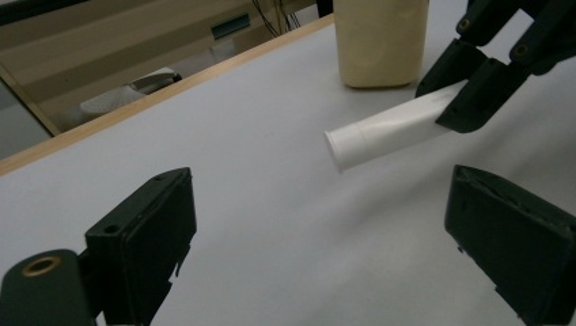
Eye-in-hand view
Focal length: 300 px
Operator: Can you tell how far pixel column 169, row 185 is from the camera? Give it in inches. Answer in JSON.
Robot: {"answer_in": 3.2}
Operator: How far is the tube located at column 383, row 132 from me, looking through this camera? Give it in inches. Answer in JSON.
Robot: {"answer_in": 6.4}
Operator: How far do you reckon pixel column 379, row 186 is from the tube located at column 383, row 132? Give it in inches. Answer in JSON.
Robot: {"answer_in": 2.4}
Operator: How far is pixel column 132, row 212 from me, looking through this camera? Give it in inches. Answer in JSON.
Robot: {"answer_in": 2.7}
